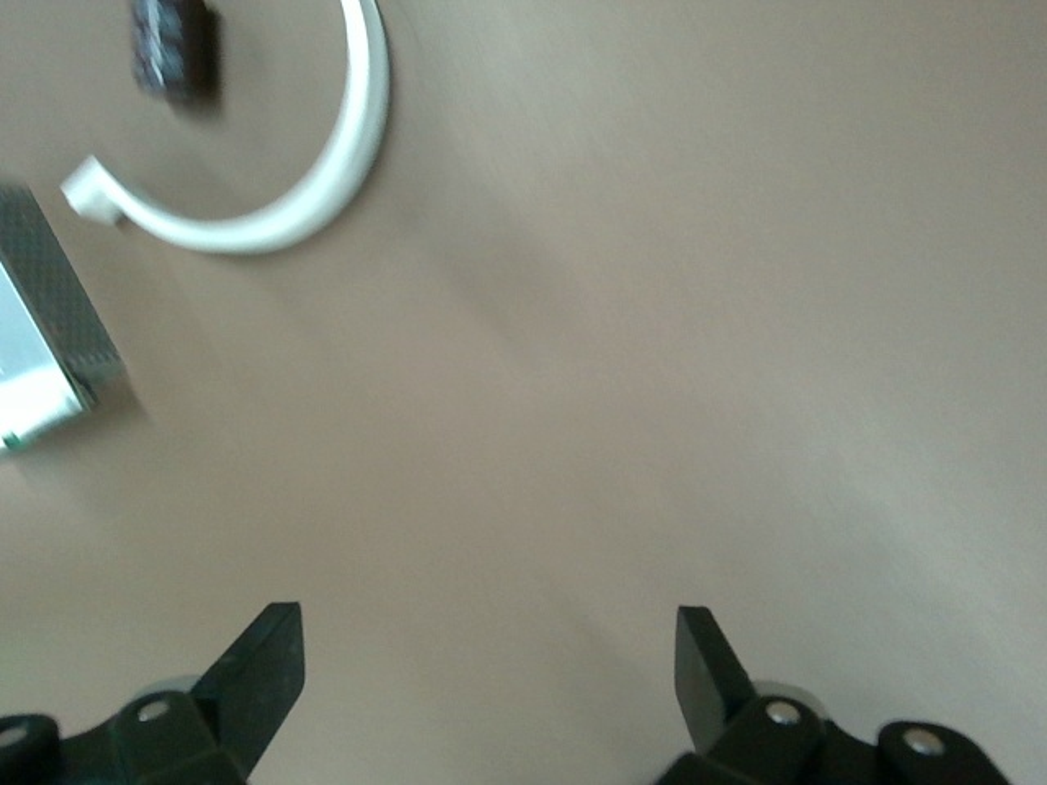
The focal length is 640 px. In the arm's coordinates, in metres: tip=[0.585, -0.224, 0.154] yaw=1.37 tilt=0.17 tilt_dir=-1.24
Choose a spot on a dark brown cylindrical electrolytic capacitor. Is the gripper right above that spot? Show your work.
Dark brown cylindrical electrolytic capacitor: at (172, 31)
Spot straight below the gripper: (553, 468)
Error right in the image ≈ -0.168 m
Error up in the image ≈ 0.209 m
Image right, in the arm's axes = (cos(yaw), sin(yaw)) = (cos(1.37), sin(1.37)) = (0.199, 0.980)
Image up, in the arm's axes = (-sin(yaw), cos(yaw)) = (-0.980, 0.199)
Move = error right * image right + error up * image up = -0.168 * (0.199, 0.980) + 0.209 * (-0.980, 0.199) = (-0.238, -0.123) m
New position = tip + move = (0.585, -0.224) + (-0.238, -0.123) = (0.347, -0.347) m
Distance to move = sqrt((-0.238)^2 + (-0.123)^2) = 0.268 m
Lined up (within 0.02 m)? 0.268 >= 0.02, so no
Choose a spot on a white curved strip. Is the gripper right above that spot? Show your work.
White curved strip: at (95, 195)
Spot straight below the gripper: (553, 468)
Error right in the image ≈ -0.228 m
Error up in the image ≈ 0.141 m
Image right, in the arm's axes = (cos(yaw), sin(yaw)) = (cos(1.37), sin(1.37)) = (0.199, 0.980)
Image up, in the arm's axes = (-sin(yaw), cos(yaw)) = (-0.980, 0.199)
Move = error right * image right + error up * image up = -0.228 * (0.199, 0.980) + 0.141 * (-0.980, 0.199) = (-0.184, -0.195) m
New position = tip + move = (0.585, -0.224) + (-0.184, -0.195) = (0.401, -0.419) m
Distance to move = sqrt((-0.184)^2 + (-0.195)^2) = 0.268 m
Lined up (within 0.02 m)? 0.268 >= 0.02, so no
